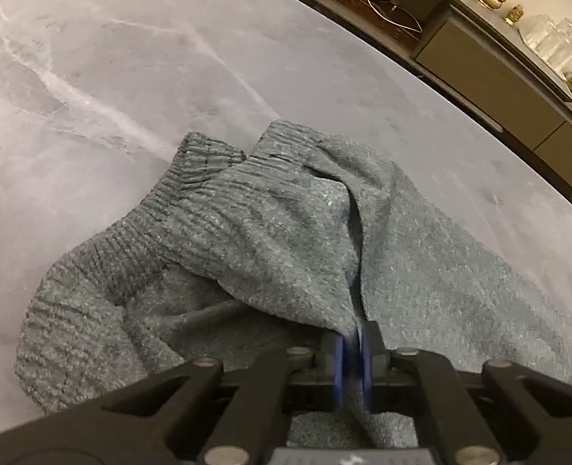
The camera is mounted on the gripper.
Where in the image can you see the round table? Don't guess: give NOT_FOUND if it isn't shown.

NOT_FOUND

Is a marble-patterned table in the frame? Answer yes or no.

yes

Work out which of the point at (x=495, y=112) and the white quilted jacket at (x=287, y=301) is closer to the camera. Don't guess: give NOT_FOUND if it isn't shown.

NOT_FOUND

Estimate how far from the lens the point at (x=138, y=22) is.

12.4 in

